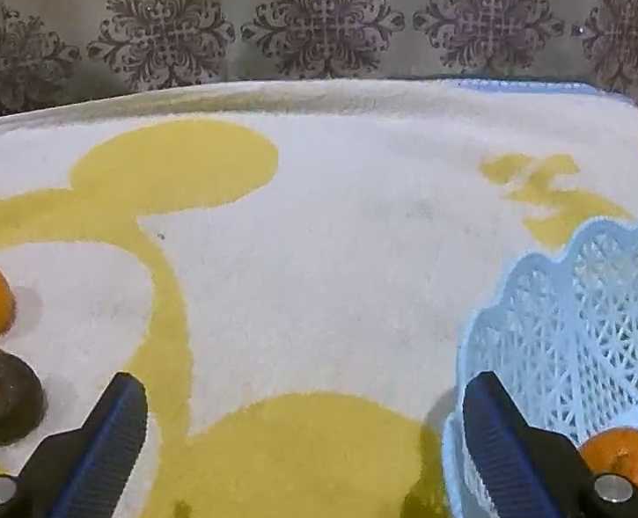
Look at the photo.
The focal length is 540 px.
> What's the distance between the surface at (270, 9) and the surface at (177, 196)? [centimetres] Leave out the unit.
22.1
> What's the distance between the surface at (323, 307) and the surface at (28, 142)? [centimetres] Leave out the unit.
31.0
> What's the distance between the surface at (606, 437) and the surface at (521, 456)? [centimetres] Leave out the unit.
8.8
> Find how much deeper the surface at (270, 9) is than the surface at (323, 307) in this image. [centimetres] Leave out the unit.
19.2
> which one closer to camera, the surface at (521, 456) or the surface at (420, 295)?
surface at (521, 456)
